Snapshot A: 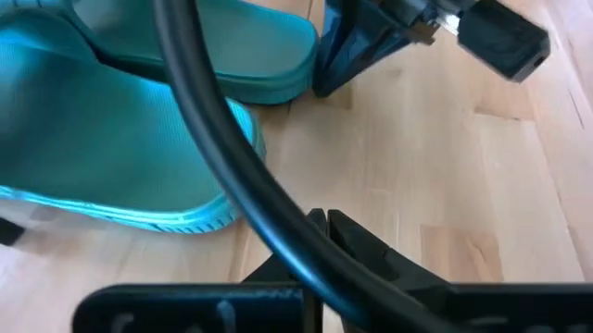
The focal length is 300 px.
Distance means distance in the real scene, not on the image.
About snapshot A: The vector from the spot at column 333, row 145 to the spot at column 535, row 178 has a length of 0.13 meters.
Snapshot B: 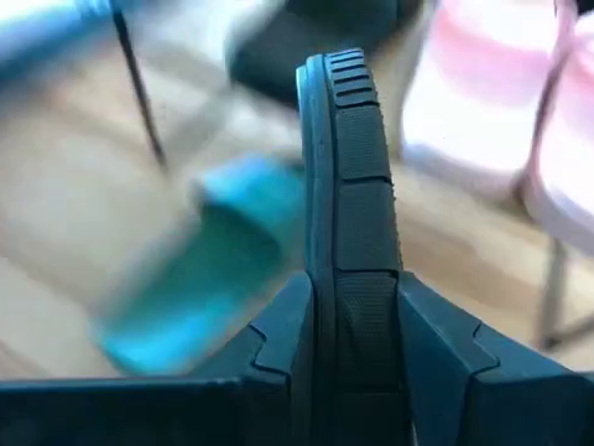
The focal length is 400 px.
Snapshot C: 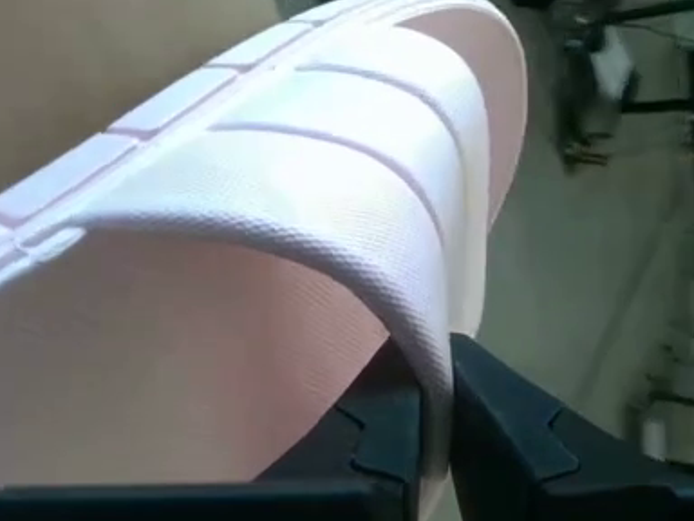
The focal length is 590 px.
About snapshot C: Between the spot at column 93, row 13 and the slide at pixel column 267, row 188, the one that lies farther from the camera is the spot at column 93, row 13.
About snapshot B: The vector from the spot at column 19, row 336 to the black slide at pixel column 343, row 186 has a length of 0.32 meters.
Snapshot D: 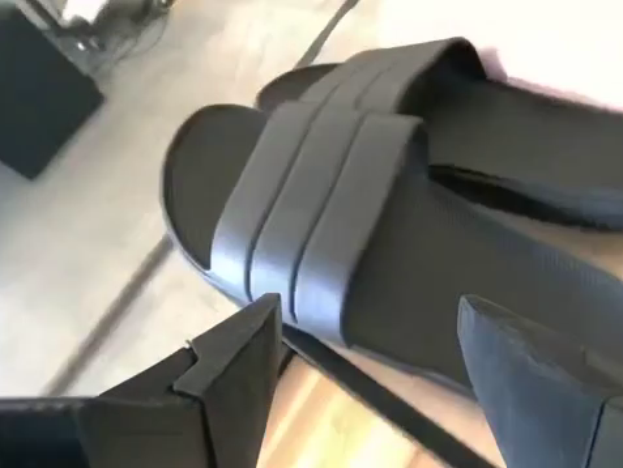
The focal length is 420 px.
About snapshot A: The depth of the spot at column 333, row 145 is 0.20 meters.
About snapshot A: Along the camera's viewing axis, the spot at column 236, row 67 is 0.19 meters out.
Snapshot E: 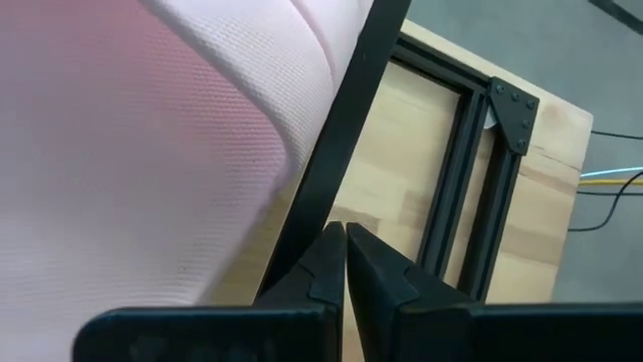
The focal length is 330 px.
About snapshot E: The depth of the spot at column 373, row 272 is 0.07 meters.
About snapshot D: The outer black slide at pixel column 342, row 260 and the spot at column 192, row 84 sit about 2.25 meters from each other.
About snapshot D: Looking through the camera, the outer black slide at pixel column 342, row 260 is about 0.20 meters away.
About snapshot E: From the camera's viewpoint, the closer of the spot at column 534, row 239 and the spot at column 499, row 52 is the spot at column 534, row 239.
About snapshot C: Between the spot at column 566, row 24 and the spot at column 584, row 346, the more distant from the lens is the spot at column 584, row 346.
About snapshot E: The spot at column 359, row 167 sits 0.29 meters from the camera.
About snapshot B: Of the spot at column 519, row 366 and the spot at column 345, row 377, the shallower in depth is the spot at column 519, row 366.
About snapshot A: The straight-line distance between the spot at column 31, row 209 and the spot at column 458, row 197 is 0.25 meters.
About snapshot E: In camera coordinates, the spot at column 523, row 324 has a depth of 0.03 meters.
